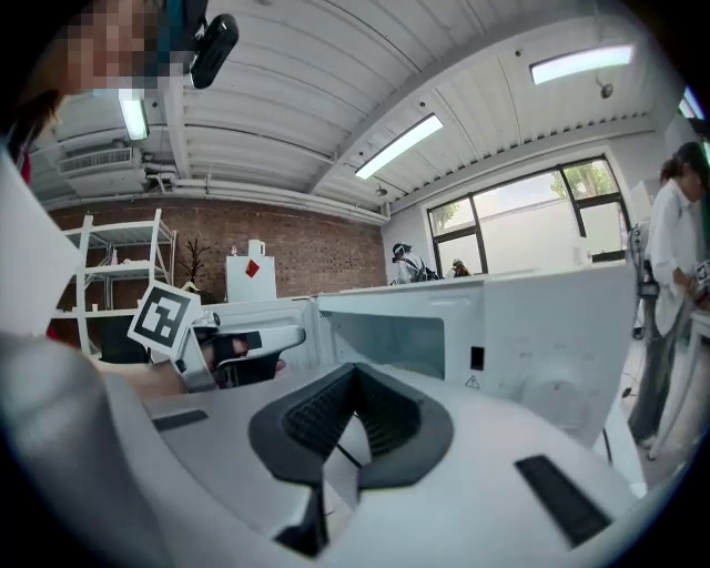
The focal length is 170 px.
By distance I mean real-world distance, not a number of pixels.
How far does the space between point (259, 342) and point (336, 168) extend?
224.4 centimetres

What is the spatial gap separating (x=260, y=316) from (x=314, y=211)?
272.7 centimetres

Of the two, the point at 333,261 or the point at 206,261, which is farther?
the point at 333,261

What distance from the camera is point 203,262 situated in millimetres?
1653

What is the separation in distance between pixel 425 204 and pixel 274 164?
8.434 feet

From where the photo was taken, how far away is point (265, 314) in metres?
0.277

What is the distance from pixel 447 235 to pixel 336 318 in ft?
9.917

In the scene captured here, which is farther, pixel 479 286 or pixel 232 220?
pixel 232 220

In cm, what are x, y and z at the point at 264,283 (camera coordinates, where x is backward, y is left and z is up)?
(-159.4, 92.9, -2.2)

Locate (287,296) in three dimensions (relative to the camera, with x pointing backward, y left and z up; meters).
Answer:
(-2.318, 0.974, -0.224)

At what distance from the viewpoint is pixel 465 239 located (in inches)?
97.36

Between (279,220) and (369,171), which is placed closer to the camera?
(369,171)

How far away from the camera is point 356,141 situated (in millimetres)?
1452

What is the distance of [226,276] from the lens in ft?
4.530

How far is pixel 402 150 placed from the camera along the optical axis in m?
1.419

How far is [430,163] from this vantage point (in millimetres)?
2050

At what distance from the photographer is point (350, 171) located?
2.197 m
